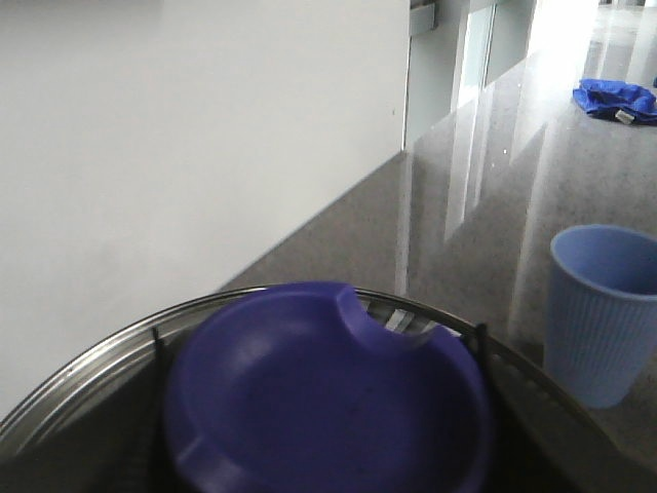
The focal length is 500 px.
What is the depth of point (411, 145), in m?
0.80
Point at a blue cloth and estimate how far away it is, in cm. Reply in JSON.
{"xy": [613, 101], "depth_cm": 89.5}
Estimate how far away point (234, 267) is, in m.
0.49
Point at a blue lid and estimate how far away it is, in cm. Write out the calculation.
Location: (329, 401)
Edge pixels: (167, 387), (486, 387)
Size in pixels = 486 − 167 = 319 px
True size ≈ 6.1 cm
Distance from the camera = focal length × true size ÷ size in pixels = 500 × 6.1 ÷ 319 = 9.6 cm
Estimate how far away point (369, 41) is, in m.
0.60
